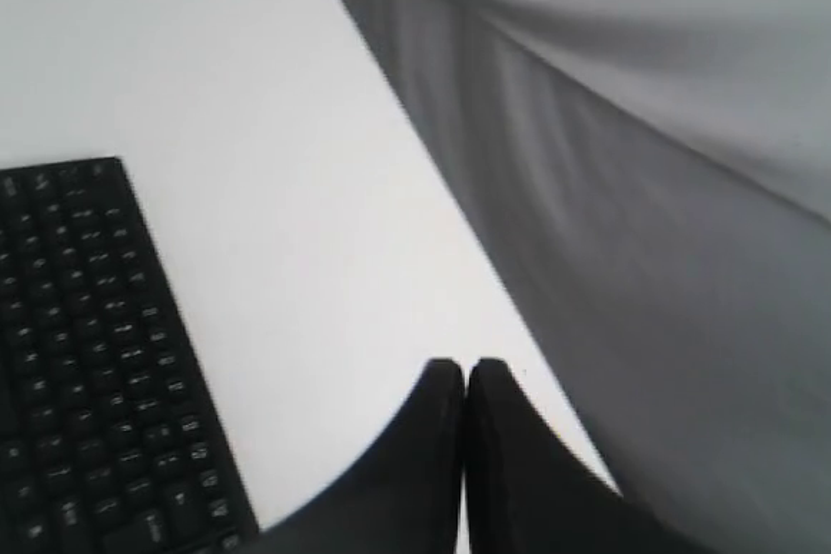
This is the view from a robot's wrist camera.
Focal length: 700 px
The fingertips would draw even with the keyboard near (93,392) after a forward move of 0.29 meters.
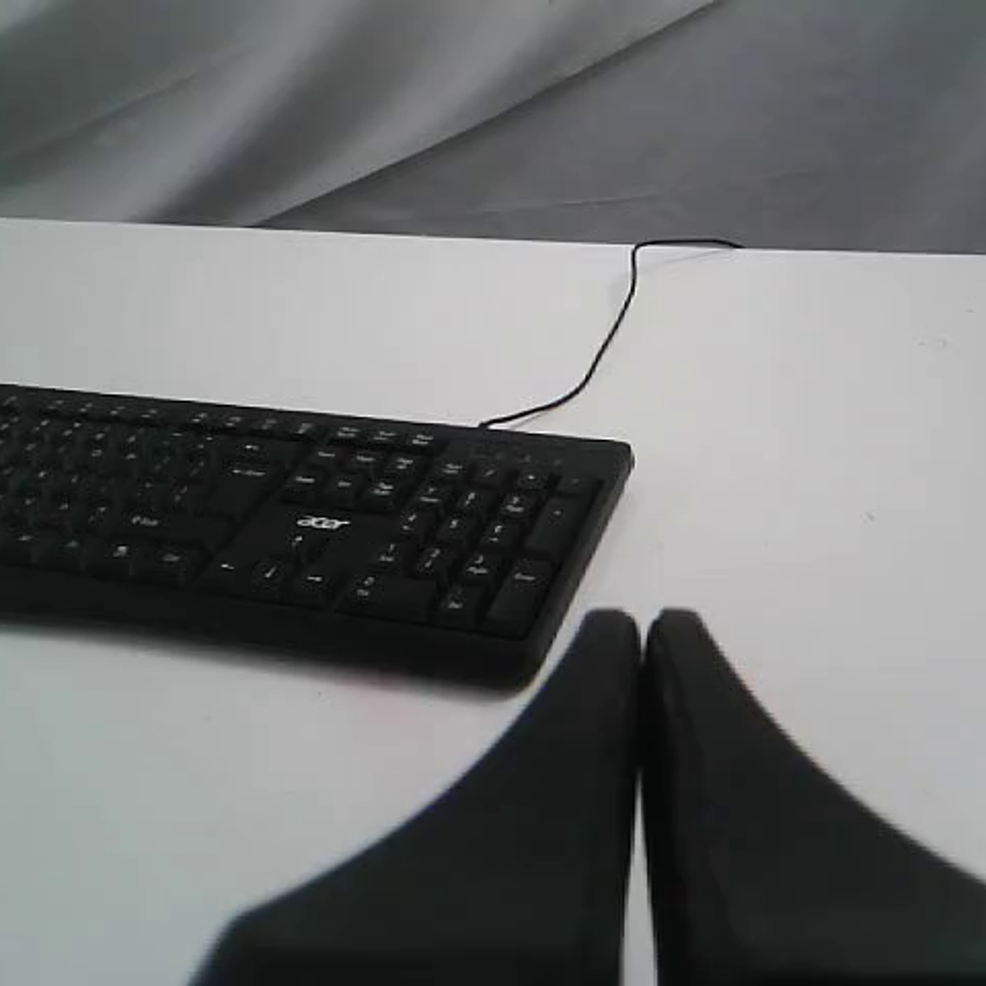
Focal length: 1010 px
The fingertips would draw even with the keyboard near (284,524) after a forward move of 0.28 meters.
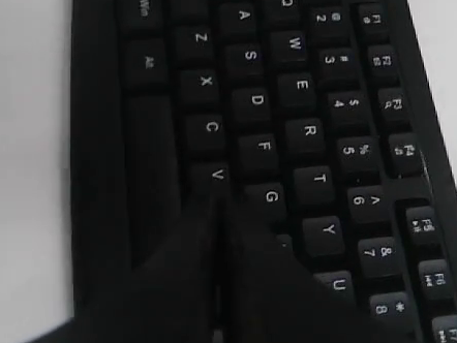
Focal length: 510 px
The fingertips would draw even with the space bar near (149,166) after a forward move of 0.07 meters.
